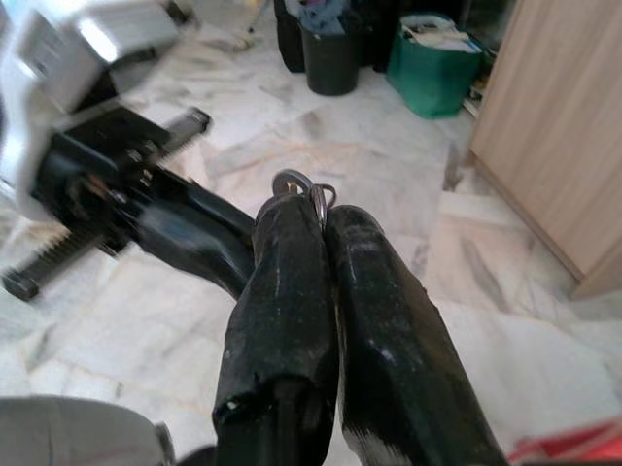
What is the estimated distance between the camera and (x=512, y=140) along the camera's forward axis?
112.6cm

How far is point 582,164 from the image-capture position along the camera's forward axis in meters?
0.923

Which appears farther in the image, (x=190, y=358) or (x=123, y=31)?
(x=190, y=358)

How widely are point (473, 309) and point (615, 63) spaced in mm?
630

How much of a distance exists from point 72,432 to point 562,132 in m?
1.110

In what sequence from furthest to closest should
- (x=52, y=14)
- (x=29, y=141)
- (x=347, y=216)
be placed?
(x=29, y=141) → (x=52, y=14) → (x=347, y=216)

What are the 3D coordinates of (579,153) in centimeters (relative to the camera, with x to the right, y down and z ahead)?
(64.1, -18.4, 92.5)

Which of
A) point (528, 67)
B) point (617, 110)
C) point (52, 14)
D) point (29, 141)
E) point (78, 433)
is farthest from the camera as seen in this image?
point (528, 67)

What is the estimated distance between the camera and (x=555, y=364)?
0.931 meters

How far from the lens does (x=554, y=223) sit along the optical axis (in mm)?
1041

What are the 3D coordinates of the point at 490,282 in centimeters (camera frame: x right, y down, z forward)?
(49.7, 14.4, 107.9)

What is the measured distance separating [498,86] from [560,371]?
78.4 cm

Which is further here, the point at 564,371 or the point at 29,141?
the point at 564,371

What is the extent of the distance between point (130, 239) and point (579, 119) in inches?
41.52

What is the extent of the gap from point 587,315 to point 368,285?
3.936ft

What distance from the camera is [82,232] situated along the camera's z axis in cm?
16.2

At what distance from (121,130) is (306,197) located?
0.331ft

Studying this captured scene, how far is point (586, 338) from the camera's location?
969mm

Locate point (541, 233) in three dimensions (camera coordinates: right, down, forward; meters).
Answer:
(0.651, 0.007, 1.095)

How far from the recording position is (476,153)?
4.298ft

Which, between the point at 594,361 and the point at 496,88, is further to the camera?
the point at 496,88

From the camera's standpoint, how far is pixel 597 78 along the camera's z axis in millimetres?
848

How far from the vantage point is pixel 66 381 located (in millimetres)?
930
